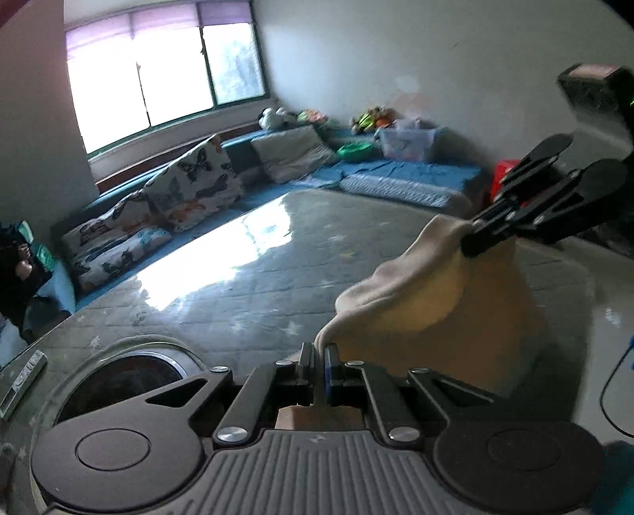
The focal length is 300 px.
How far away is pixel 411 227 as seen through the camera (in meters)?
0.480

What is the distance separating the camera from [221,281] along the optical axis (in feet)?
1.384

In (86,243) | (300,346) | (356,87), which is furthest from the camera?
(356,87)

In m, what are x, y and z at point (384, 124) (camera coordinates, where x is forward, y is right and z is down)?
(1.967, 0.486, -1.170)

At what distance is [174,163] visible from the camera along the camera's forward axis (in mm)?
1555

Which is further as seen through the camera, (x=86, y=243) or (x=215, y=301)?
(x=86, y=243)

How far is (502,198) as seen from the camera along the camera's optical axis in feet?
0.622

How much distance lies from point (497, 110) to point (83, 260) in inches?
102.89

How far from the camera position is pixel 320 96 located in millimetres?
2313

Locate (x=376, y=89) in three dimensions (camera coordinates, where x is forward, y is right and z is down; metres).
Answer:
(1.934, 0.443, -1.497)

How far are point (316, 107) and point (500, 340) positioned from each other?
9.076 ft

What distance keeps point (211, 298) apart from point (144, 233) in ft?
4.419

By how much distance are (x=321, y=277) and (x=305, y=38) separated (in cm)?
271.2

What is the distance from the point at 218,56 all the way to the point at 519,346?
10.522 ft

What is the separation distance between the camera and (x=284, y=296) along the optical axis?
36.6 centimetres

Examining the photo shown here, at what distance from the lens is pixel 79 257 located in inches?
47.15

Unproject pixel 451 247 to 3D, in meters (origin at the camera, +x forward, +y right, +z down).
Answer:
(0.201, 0.096, -0.023)

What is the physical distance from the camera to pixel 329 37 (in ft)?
6.082

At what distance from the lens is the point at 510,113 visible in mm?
1349

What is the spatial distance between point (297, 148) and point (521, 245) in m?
2.005

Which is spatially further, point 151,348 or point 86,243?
point 86,243

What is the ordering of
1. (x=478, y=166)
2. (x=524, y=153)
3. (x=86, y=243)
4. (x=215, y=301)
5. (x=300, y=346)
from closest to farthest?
(x=300, y=346) → (x=215, y=301) → (x=86, y=243) → (x=524, y=153) → (x=478, y=166)

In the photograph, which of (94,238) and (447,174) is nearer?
(94,238)
